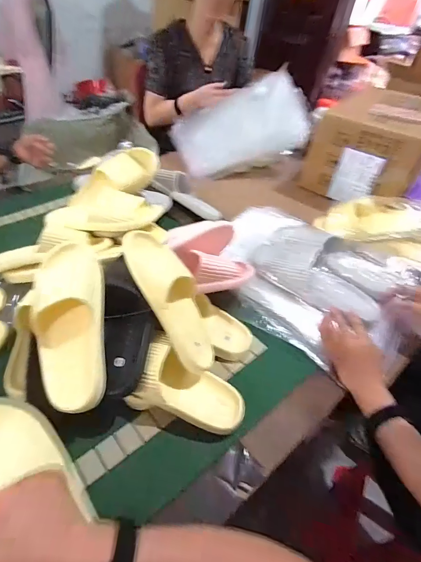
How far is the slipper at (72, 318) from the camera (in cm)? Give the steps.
Opposite edges: (64, 244), (69, 413)
Physical size parallel to the image plane ≈ 24.7 cm
Apparent size = √((69 − 64)² + (413 − 244)²) = 169 px
Focal length ≈ 330 px
Depth = focal length × physical size ÷ apparent size = 330 × 24.7 ÷ 169 = 48.2 cm
